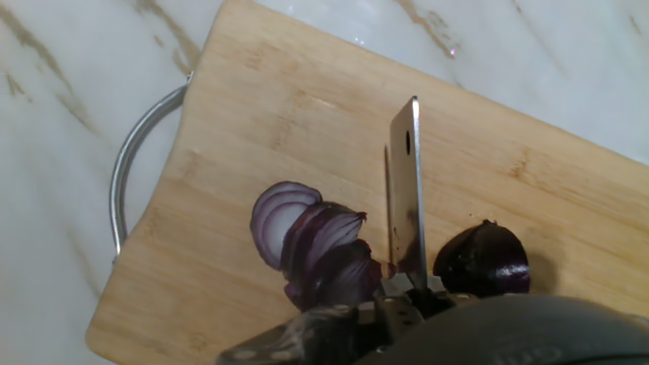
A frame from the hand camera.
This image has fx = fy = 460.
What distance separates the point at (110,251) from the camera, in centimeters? 29.6 centimeters
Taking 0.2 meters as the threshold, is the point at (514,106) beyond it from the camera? yes
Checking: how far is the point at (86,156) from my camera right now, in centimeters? 29.6 centimeters
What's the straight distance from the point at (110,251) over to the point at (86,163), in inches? 2.3 inches
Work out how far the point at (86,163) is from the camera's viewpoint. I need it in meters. 0.296 meters
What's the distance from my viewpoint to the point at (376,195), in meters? 0.280 meters
